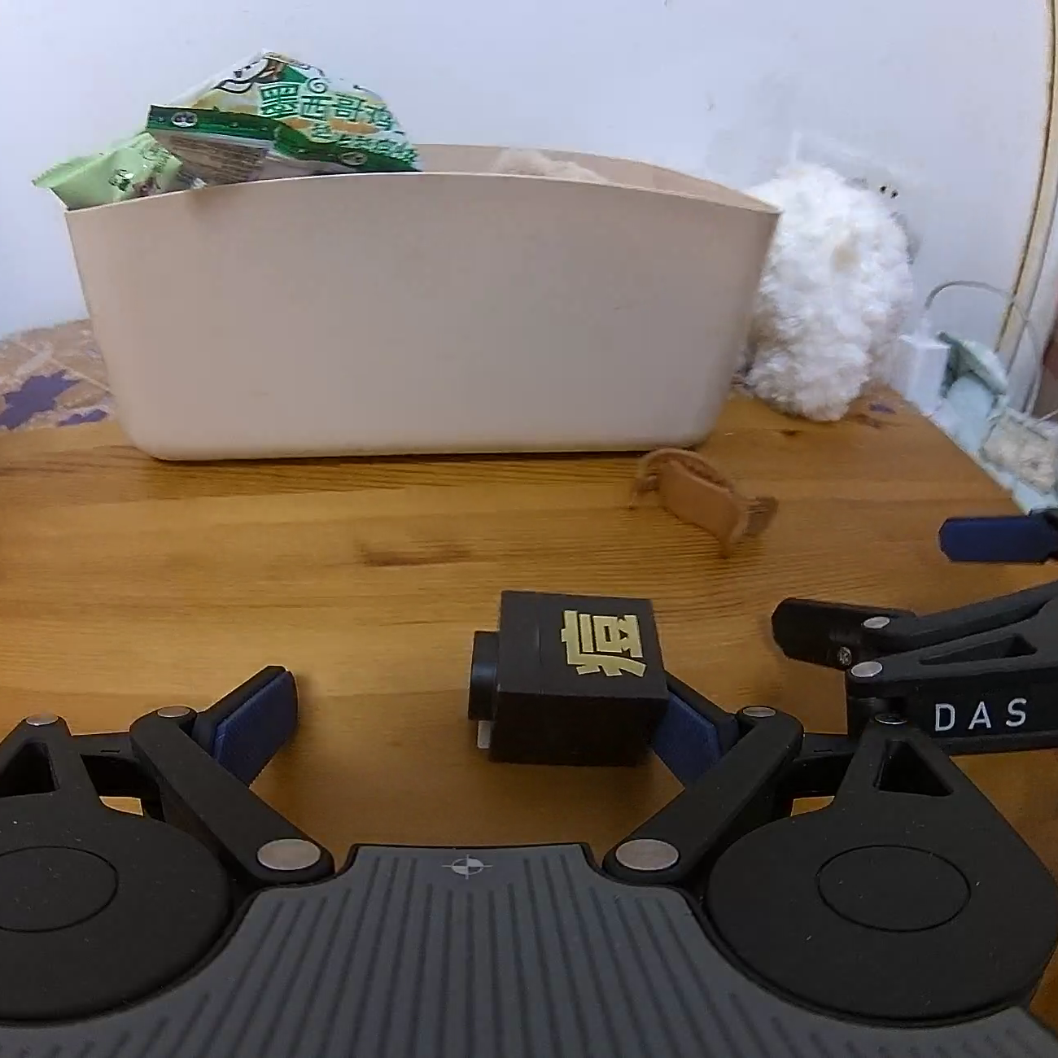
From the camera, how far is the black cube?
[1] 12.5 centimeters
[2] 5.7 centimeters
1
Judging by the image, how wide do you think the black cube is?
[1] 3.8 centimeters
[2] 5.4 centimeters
1
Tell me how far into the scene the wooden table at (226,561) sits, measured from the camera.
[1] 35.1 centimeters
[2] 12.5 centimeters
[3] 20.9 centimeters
3
